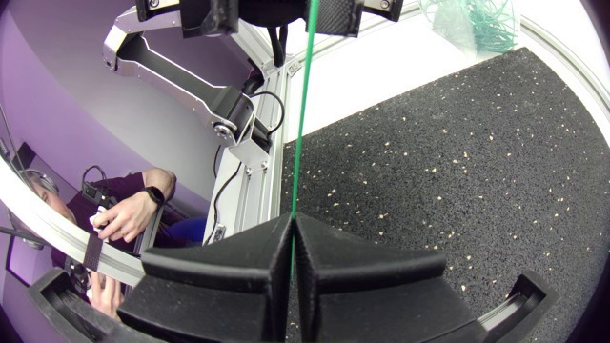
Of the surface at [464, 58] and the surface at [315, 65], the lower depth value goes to the surface at [464, 58].
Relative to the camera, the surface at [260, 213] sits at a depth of 33.9 cm.
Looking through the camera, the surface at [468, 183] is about 19.8 cm away.
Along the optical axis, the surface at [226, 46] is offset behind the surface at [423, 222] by 212.2 cm.
